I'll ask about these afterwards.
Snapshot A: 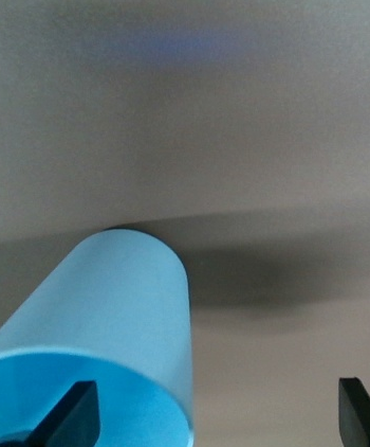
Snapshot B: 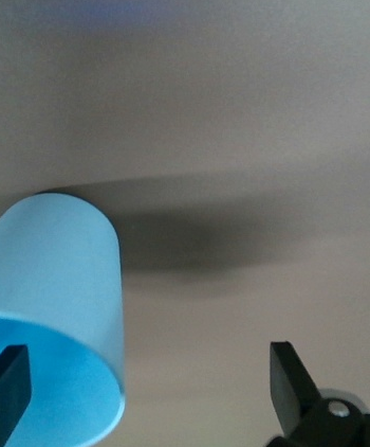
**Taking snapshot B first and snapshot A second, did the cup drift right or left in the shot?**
right

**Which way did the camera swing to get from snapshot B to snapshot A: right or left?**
left

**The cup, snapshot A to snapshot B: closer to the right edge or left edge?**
left edge

